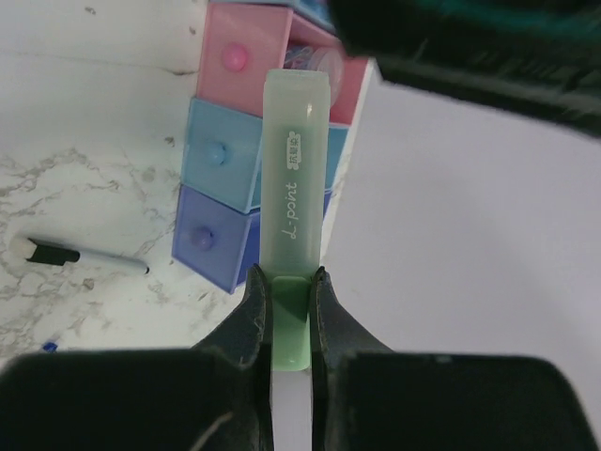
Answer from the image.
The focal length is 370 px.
Could you estimate how far the surface at (565, 190) is from the camera? Answer: 49.5 cm
Which of the two, the surface at (497, 202) or the surface at (72, 292), is further from the camera? Answer: the surface at (497, 202)
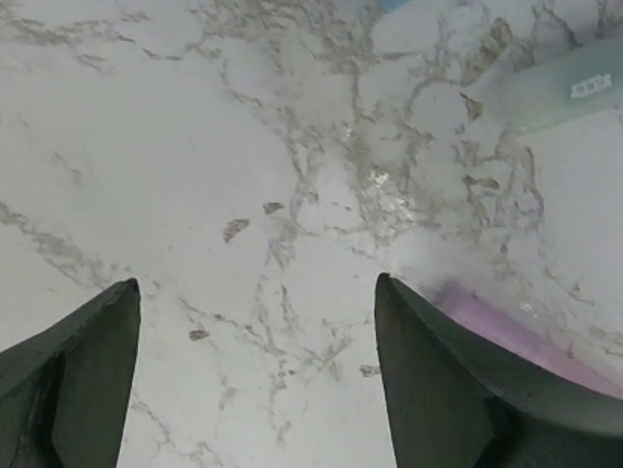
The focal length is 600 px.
Could you estimate how far the surface at (400, 417) is from the camera? Answer: 12.4 cm
Which of the two, the surface at (126, 44) or the surface at (387, 324), is further from the camera? Answer: the surface at (126, 44)
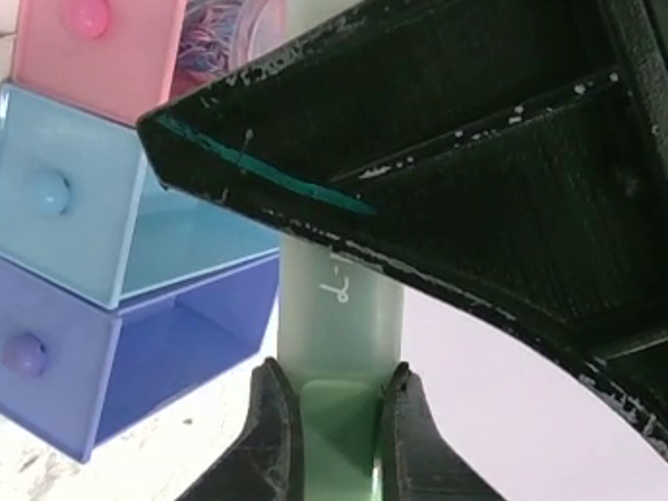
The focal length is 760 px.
Could you estimate how far the surface at (364, 269) is from the camera? Answer: 13.4 cm
Which of the two, the surface at (190, 157) or the surface at (651, 115), is further from the camera? Answer: the surface at (190, 157)
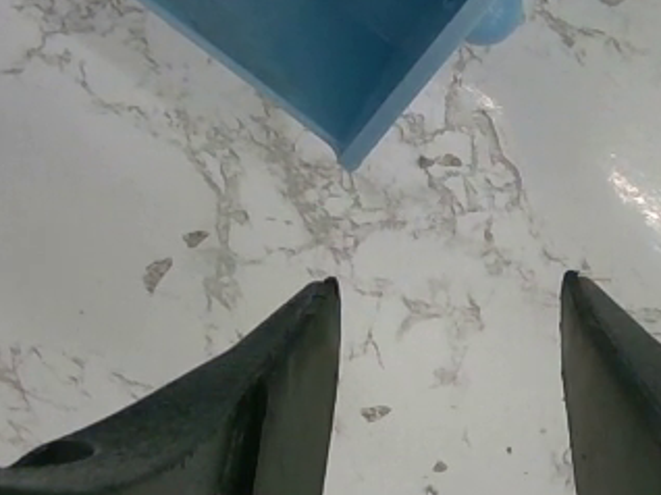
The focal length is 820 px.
Could you estimate how far the surface at (460, 82) is from the camera? Answer: 23.9 cm
Which of the two, the surface at (148, 448) or the surface at (113, 169), is further from the camera? Answer: the surface at (113, 169)
